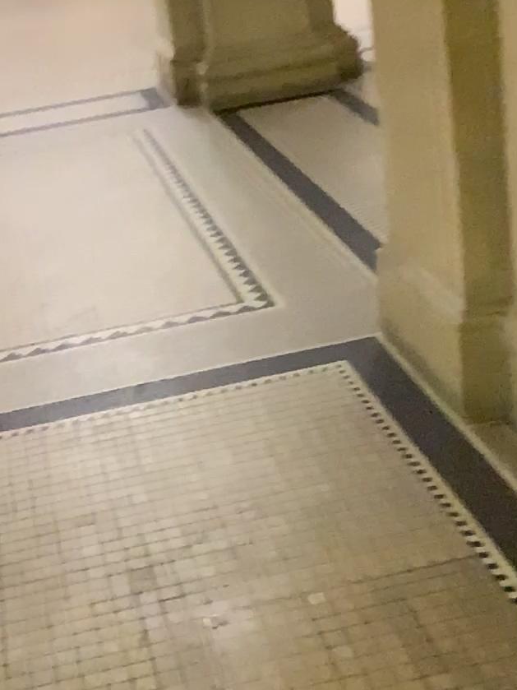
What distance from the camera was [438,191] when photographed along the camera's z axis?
3.12 m

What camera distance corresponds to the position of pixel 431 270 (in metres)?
3.23

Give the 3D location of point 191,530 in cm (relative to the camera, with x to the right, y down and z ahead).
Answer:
(-14, 39, 279)

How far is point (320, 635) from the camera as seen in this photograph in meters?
2.40

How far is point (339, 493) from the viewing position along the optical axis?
2.87 meters

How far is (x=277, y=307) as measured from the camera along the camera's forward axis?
154 inches

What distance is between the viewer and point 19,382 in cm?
363

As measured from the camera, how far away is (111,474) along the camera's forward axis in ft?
10.1

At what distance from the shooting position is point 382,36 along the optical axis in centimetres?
302

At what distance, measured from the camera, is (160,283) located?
4.22m
